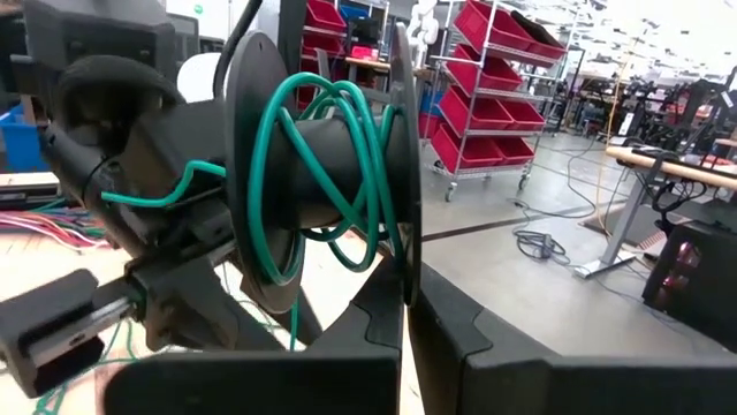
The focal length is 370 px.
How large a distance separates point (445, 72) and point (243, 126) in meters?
3.302

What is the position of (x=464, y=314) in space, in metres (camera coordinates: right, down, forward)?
(0.018, 0.020, 0.070)

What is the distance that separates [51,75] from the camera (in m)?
0.178

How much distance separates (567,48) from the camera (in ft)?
10.675

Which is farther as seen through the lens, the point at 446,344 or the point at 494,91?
the point at 494,91

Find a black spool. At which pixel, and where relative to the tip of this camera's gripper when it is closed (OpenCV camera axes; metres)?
(302,196), offset (-0.032, -0.023, 0.006)

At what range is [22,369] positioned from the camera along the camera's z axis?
0.456 ft

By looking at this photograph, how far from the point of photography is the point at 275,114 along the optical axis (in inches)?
4.22

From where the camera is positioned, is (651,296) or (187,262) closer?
(187,262)

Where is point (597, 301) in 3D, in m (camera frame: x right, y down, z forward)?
(1.239, 0.502, 2.018)

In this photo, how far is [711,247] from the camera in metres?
1.812

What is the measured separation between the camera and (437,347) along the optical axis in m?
0.073

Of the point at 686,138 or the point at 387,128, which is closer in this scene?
the point at 387,128

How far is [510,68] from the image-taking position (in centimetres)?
309.5

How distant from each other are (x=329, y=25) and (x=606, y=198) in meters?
3.440

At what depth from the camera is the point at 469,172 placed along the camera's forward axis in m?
3.221

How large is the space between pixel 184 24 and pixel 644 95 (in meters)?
5.459

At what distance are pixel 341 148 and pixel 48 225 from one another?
553 mm
